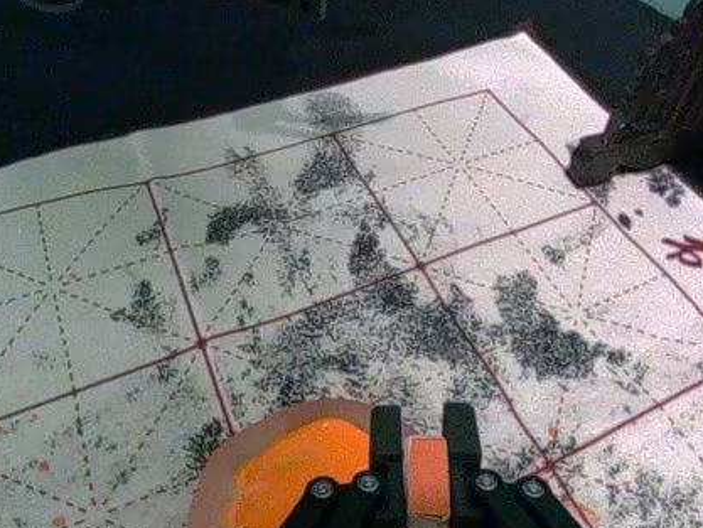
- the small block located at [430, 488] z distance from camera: 14.3 cm.
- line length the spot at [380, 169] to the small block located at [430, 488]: 21.4 cm.
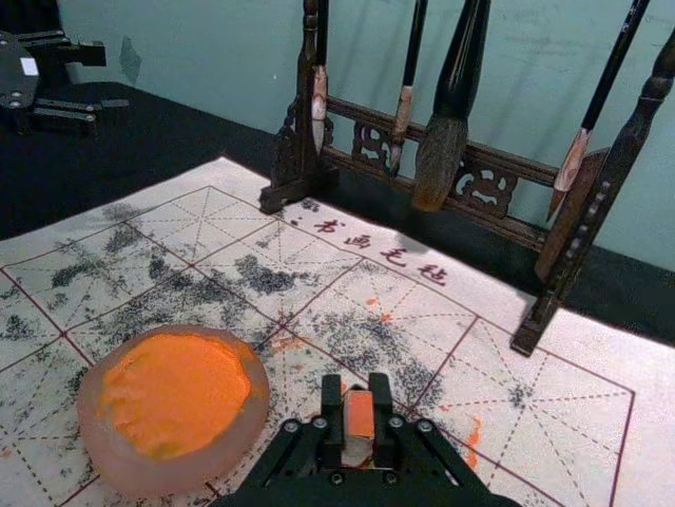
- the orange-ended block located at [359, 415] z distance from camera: 14.0 cm.
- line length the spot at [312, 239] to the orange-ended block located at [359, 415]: 23.9 cm.
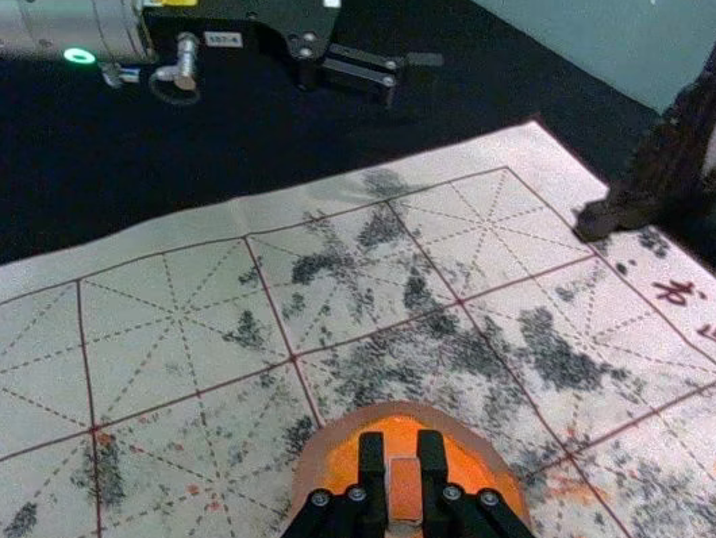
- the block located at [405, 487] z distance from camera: 14.1 cm.
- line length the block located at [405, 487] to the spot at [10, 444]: 20.5 cm.
